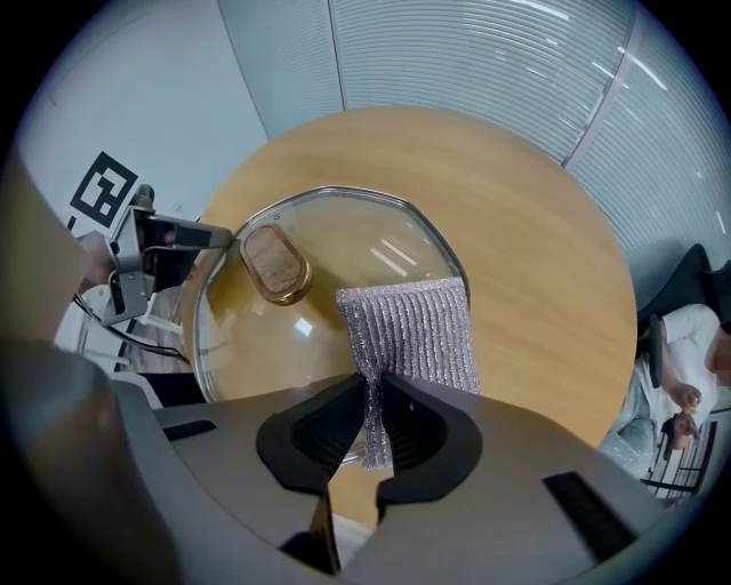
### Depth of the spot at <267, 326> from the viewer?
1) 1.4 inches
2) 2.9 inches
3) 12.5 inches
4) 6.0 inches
4)

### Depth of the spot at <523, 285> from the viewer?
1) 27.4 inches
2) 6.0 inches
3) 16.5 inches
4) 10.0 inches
2)

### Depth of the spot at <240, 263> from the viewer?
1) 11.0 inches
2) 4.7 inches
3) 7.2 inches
3)

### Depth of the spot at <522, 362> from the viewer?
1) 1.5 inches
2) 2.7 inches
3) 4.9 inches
3)

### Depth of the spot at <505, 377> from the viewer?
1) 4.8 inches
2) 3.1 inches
1)

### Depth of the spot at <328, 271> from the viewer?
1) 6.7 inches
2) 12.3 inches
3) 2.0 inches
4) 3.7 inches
1)

